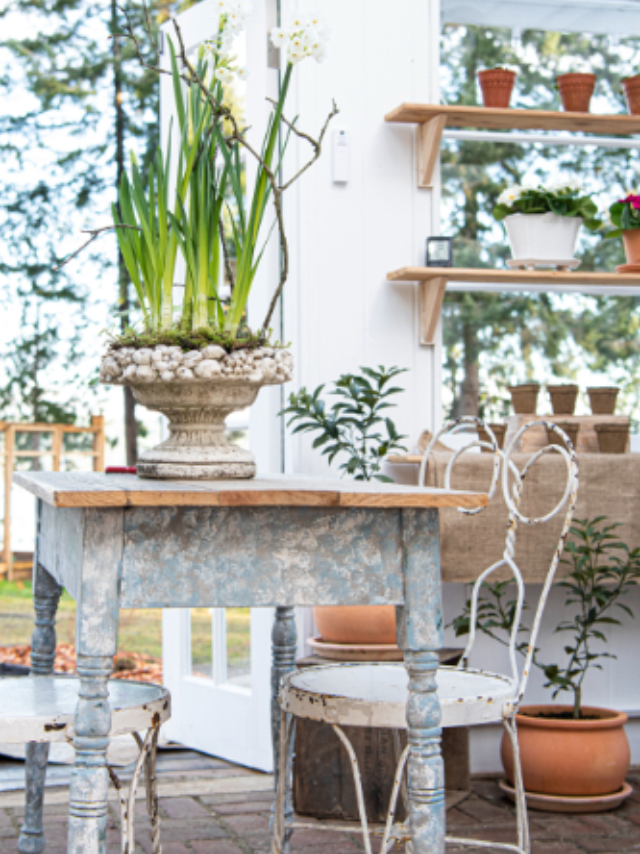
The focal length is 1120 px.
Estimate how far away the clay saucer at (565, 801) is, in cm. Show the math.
Endpoints: (500, 789), (632, 792)
Real span ≈ 34.0 cm
Span in the image = sqrt((632 - 500)^2 + (792 - 789)^2) = 132 px
Distance from the camera = focal length * real span / span in the image = 1120 * 34.0 / 132 = 288.5 cm
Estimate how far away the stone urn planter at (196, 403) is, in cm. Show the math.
Endpoints: (100, 377), (291, 377)
Real span ≈ 32.3 cm
Span in the image = 291 - 100 = 191 px
Distance from the camera = focal length * real span / span in the image = 1120 * 32.3 / 191 = 189.4 cm
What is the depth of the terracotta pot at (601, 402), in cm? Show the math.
Endpoints: (586, 390), (619, 390)
Real span ≈ 9.6 cm
Span in the image = 619 - 586 = 33 px
Distance from the camera = focal length * real span / span in the image = 1120 * 9.6 / 33 = 325.8 cm
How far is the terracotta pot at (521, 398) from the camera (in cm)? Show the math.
Endpoints: (507, 386), (540, 386)
Real span ≈ 9.6 cm
Span in the image = 540 - 507 = 33 px
Distance from the camera = focal length * real span / span in the image = 1120 * 9.6 / 33 = 325.8 cm
